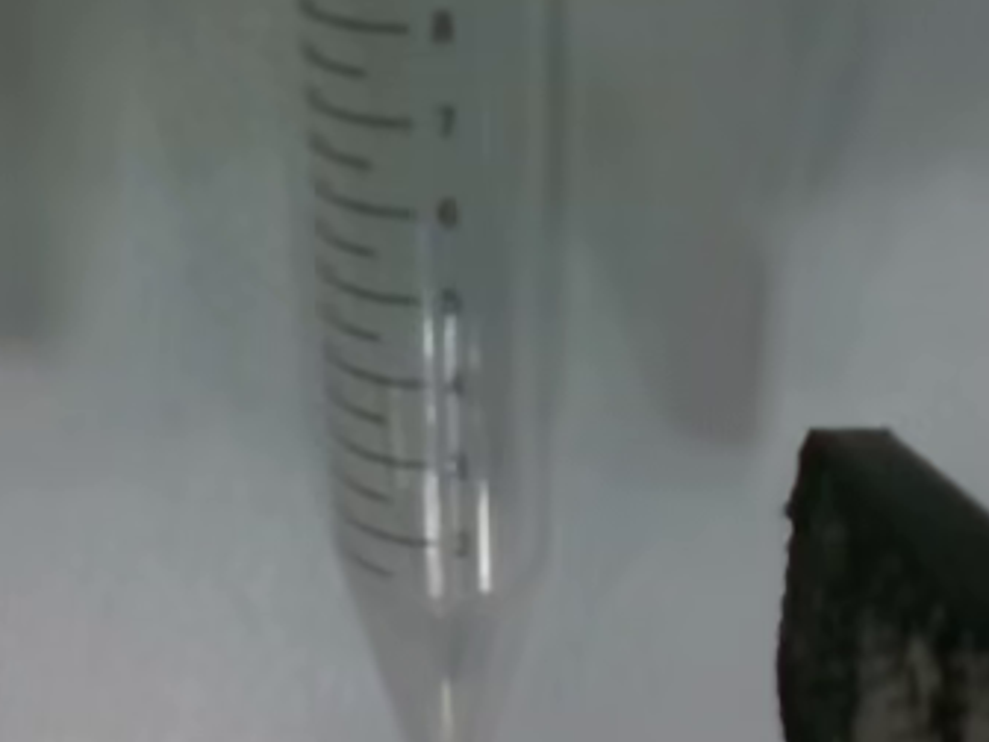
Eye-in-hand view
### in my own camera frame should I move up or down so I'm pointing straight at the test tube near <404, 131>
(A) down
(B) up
B

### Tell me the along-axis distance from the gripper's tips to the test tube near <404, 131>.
2.0 centimeters.

